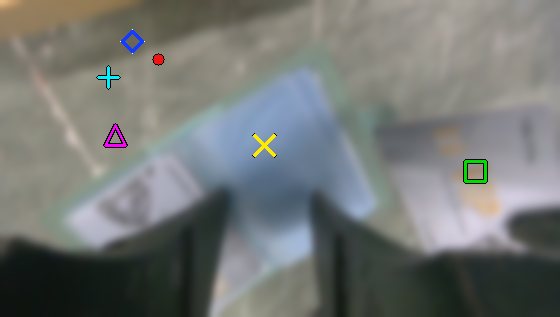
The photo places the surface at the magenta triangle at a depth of 13 cm.
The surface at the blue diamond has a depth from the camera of 12 cm.
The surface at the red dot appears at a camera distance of 13 cm.
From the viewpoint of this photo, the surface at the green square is 10 cm away.
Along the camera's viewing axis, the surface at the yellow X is 14 cm out.
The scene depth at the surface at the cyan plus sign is 13 cm.
